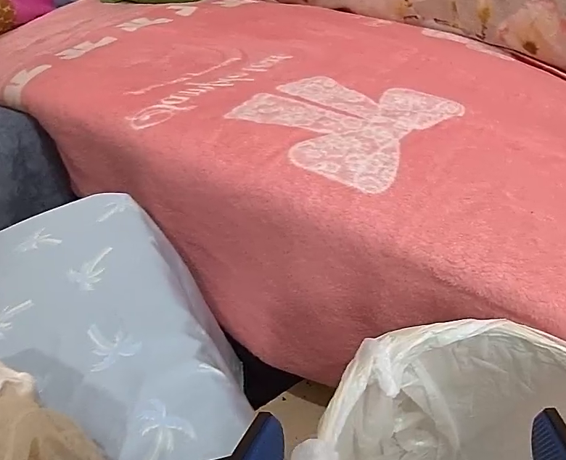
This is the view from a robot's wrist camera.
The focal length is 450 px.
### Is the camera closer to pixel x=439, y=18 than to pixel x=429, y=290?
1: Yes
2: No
2

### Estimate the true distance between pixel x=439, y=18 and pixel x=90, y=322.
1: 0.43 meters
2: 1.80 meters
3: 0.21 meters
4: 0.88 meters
4

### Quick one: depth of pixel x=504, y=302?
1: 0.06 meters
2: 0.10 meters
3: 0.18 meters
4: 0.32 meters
4

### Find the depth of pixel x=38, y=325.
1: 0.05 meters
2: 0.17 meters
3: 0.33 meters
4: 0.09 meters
3

